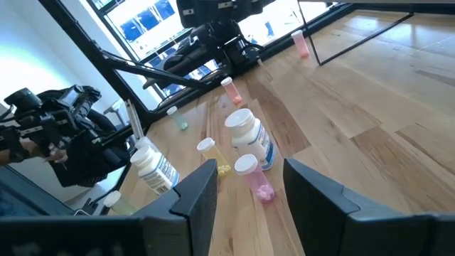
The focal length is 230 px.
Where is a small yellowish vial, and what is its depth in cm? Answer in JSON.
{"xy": [207, 148], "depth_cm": 33.5}
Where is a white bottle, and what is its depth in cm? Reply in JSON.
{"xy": [252, 142], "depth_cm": 28.9}
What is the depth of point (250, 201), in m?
0.296
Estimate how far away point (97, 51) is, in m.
0.652
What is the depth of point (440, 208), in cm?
18.9
